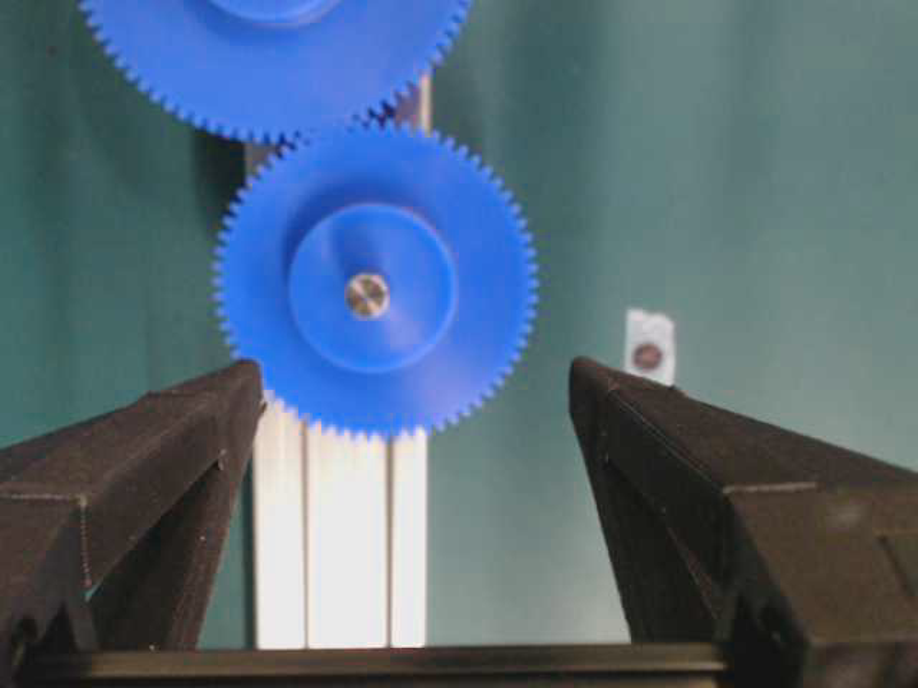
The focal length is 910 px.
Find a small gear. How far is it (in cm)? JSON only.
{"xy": [376, 280], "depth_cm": 25.8}
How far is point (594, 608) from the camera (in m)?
0.360
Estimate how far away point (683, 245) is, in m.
0.335
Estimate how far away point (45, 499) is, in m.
0.100
